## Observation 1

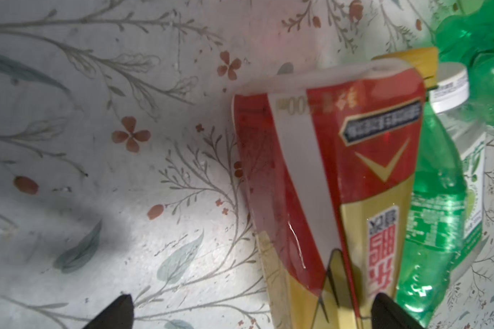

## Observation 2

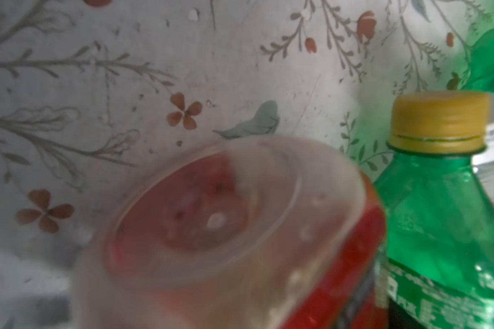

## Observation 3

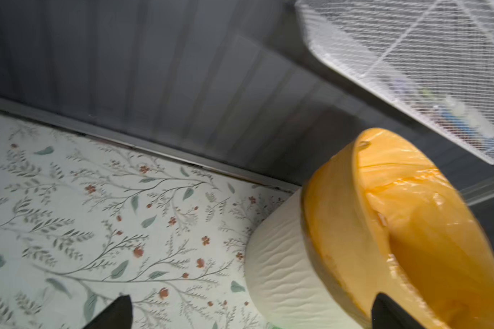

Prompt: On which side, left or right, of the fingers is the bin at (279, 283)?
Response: right

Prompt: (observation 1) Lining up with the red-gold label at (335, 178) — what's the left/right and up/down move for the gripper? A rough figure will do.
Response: right by 3 cm and up by 5 cm

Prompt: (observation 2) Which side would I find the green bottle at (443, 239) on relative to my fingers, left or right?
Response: right

